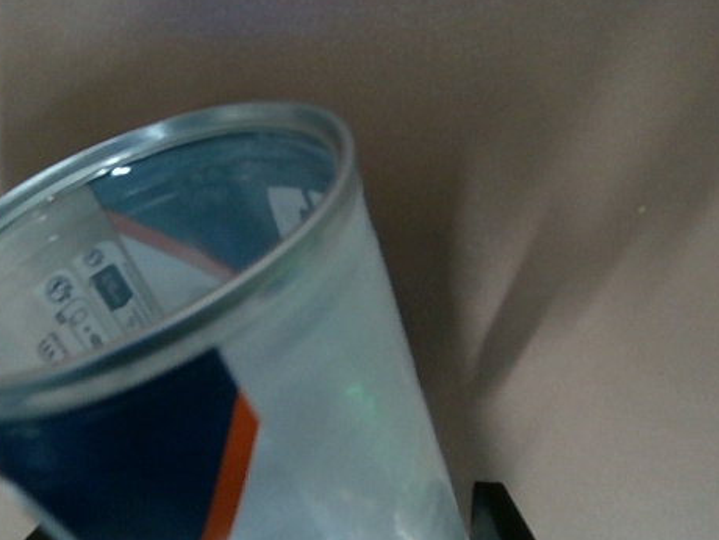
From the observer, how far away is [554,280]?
152mm

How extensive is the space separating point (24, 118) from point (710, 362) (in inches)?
7.19

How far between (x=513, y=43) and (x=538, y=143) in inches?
0.88

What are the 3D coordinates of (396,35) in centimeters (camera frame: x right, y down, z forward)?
(0.7, -4.5, 11.8)

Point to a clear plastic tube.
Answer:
(188, 421)

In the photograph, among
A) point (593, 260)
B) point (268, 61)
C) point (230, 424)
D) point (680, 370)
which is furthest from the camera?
point (680, 370)

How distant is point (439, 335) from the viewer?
0.526ft

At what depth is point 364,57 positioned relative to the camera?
0.393ft

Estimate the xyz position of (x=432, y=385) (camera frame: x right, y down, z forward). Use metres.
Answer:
(0.020, 0.033, 0.170)

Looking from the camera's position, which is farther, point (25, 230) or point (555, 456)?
point (555, 456)

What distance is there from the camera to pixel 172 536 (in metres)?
0.098

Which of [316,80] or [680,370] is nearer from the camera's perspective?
[316,80]

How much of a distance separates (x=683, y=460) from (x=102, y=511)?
17.8cm

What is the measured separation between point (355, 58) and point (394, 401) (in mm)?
70

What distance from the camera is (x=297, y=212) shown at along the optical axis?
129 mm

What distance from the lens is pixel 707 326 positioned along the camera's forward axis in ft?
0.536

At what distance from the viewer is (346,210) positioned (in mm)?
113

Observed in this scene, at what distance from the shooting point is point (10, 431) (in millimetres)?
82
